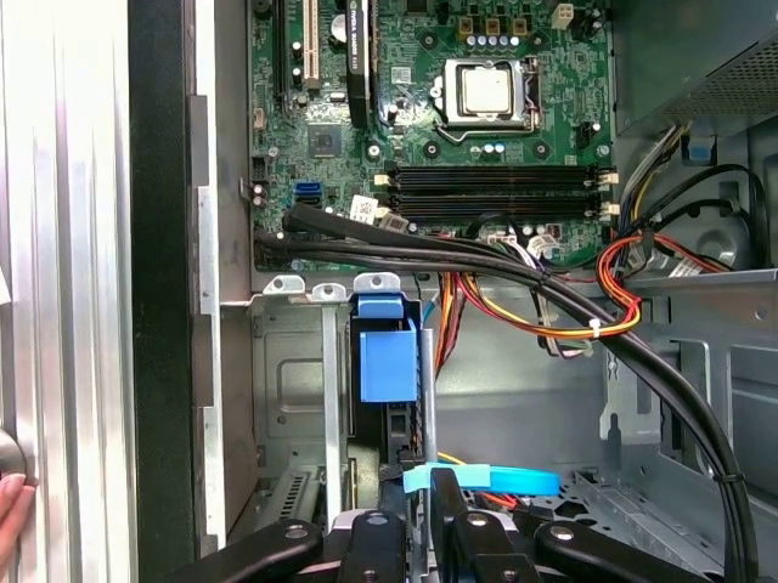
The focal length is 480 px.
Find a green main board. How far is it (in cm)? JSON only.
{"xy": [574, 67], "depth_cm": 33.0}
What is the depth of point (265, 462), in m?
0.323
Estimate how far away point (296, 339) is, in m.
0.328
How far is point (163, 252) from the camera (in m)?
0.158
